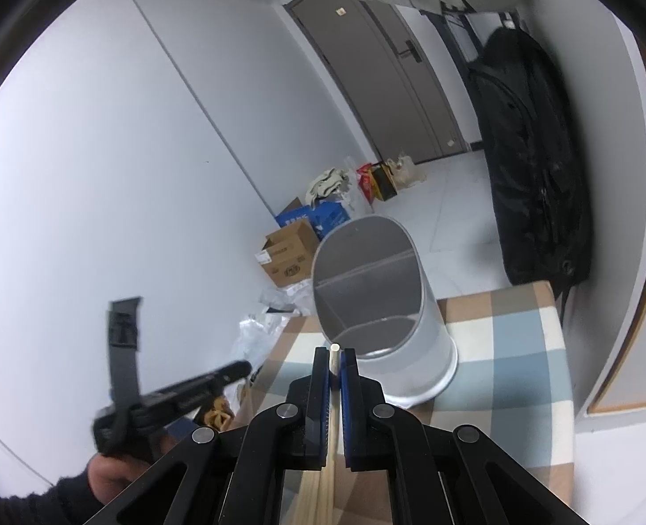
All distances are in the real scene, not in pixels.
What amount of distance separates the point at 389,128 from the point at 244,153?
1480mm

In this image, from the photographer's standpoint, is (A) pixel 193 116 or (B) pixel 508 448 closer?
(B) pixel 508 448

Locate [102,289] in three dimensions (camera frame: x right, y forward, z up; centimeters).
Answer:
(-82.7, 77.3, -7.7)

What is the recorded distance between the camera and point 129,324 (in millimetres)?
168

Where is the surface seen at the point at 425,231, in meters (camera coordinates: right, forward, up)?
(0.529, 1.347, 0.167)

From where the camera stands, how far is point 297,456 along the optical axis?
0.194 ft

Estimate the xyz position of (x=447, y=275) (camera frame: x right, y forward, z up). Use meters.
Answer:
(0.496, 1.007, -0.044)

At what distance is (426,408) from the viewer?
0.243m

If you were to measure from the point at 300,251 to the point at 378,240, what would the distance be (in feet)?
3.153

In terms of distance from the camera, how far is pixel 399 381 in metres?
0.232

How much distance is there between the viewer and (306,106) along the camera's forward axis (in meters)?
1.883

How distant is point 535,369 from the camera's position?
0.655 ft

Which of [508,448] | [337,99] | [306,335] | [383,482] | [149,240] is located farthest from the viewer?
[337,99]

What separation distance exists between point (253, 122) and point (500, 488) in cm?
174.7

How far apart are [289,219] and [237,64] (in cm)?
115.7

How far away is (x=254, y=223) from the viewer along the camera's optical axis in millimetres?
1387

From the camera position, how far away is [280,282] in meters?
1.328

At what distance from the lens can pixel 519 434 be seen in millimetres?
161

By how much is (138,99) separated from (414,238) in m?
1.570

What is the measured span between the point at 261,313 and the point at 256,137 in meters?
1.016

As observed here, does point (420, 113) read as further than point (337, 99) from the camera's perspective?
No

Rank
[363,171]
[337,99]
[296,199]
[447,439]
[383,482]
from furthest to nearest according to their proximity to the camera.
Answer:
[337,99] → [363,171] → [296,199] → [383,482] → [447,439]

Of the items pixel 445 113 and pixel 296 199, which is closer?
pixel 296 199
